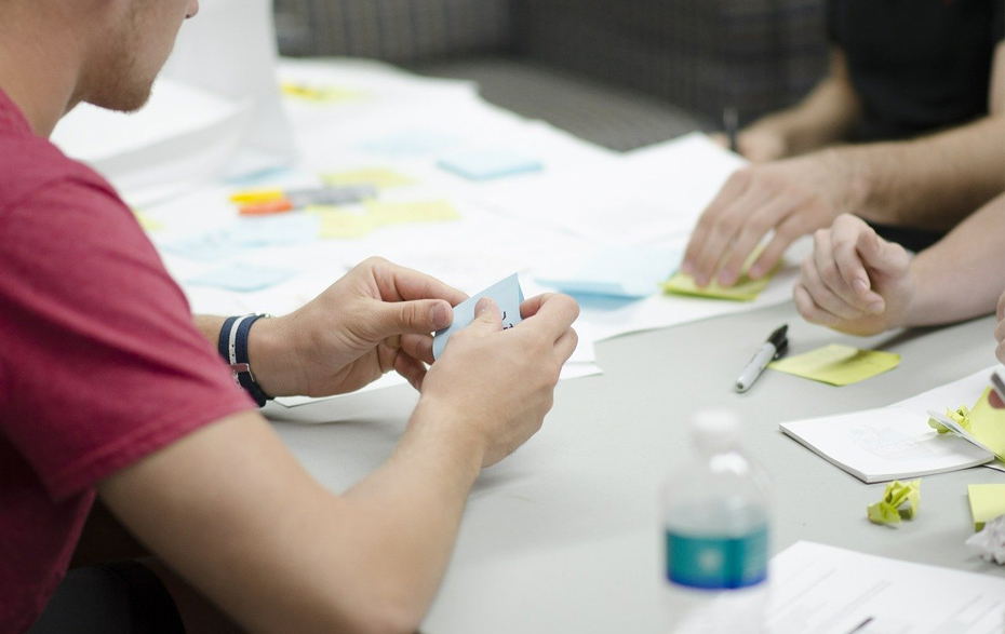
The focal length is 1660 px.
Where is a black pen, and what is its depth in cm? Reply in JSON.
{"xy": [763, 358], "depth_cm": 117.0}
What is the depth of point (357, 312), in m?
1.09
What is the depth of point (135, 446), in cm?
85.6
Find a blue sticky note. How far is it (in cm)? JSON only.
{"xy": [619, 272], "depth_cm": 133.7}
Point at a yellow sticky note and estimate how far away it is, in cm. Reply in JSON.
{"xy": [838, 364], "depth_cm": 117.4}
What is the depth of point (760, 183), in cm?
136.0
